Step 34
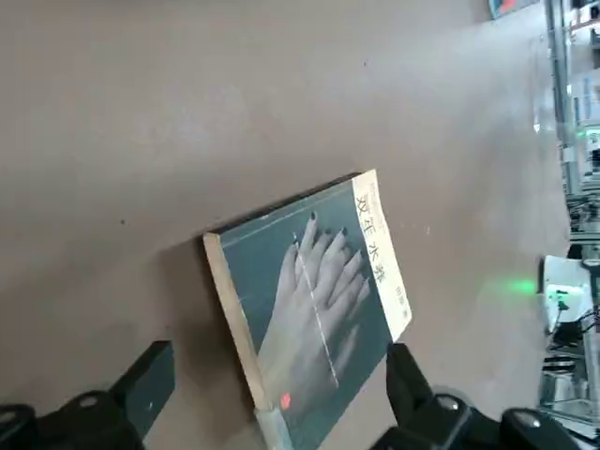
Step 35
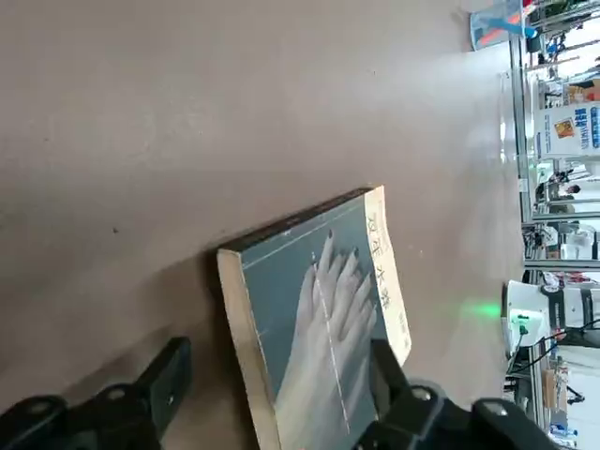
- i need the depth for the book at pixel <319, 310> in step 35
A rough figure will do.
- around 22 cm
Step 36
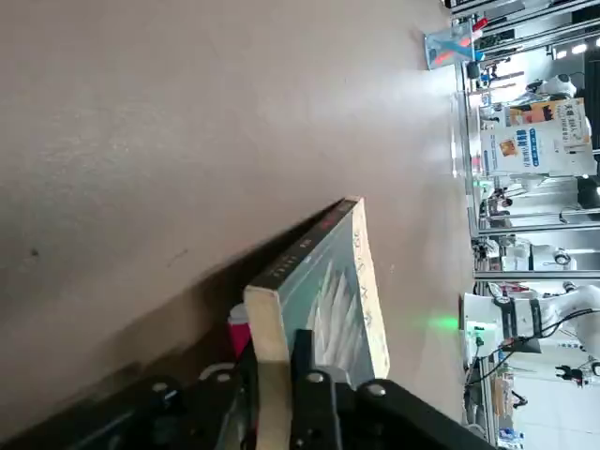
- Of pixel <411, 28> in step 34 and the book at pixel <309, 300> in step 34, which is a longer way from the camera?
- pixel <411, 28> in step 34
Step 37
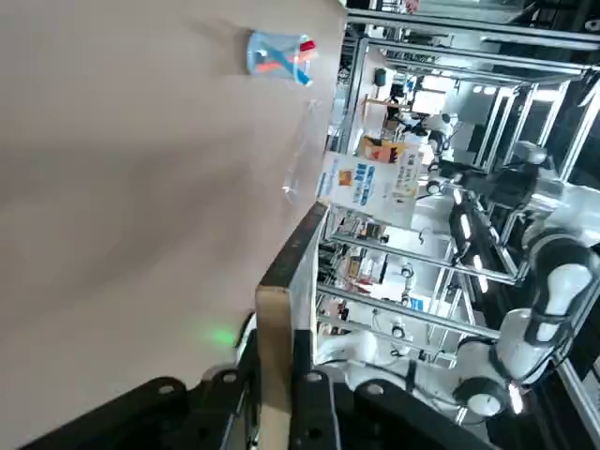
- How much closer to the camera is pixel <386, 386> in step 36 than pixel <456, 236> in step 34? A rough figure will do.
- 45 cm
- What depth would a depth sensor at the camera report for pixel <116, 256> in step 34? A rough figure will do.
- around 19 cm
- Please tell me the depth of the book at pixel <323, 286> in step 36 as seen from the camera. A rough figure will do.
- around 19 cm
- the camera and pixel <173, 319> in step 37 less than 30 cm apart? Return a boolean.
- false
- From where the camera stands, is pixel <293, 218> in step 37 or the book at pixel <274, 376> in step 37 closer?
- the book at pixel <274, 376> in step 37
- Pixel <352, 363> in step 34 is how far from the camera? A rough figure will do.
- around 29 cm
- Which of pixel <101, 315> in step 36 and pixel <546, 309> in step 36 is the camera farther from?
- pixel <546, 309> in step 36
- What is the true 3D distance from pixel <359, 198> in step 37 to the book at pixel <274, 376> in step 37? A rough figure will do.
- around 106 cm
